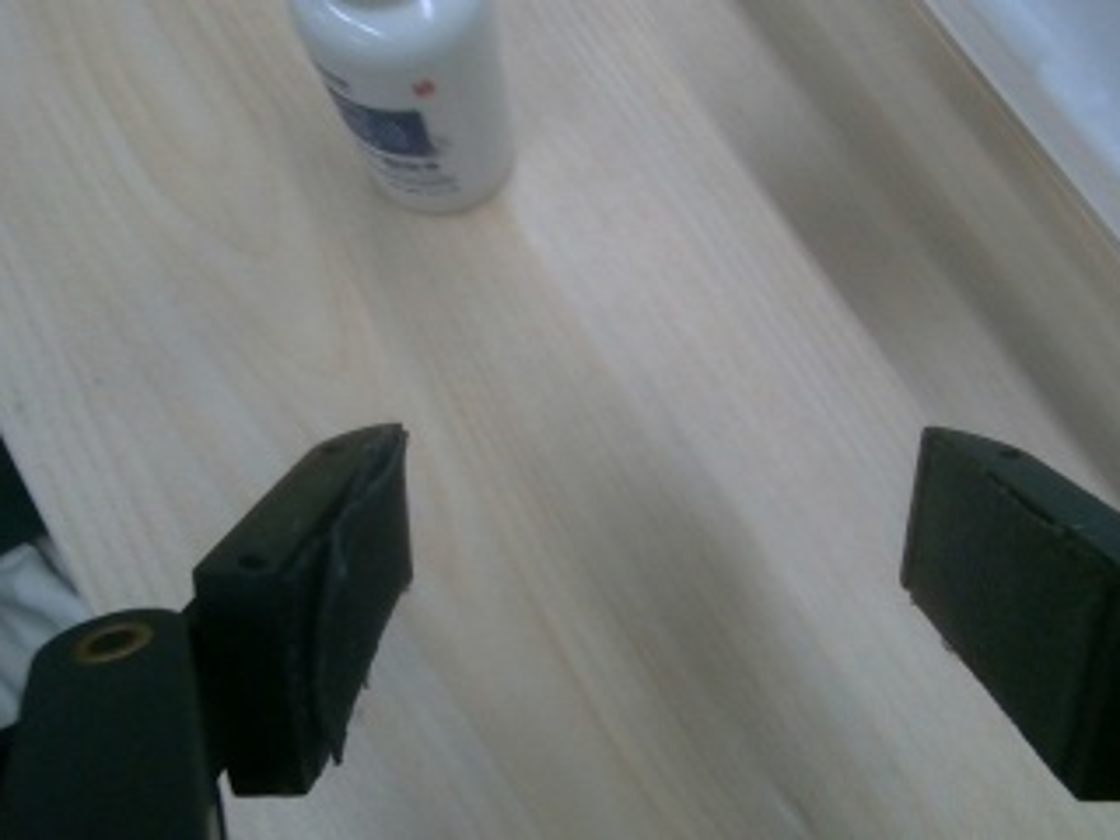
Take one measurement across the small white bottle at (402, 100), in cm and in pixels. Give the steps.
Physical size ~ 2.7 cm
Endpoints: (341, 111), (503, 84)
Size in the image = sqrt((503 - 341)**2 + (111 - 84)**2) = 164 px
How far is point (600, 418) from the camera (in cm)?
15.0
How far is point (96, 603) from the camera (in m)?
0.142
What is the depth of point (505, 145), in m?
0.147
